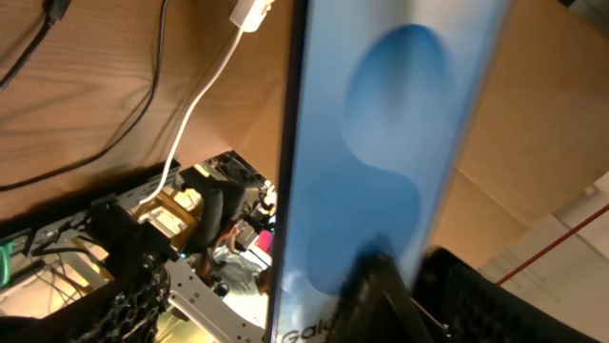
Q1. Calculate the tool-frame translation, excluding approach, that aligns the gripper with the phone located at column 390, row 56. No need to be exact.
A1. right 2 cm; up 6 cm

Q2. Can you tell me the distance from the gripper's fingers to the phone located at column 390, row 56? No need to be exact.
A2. 7 cm

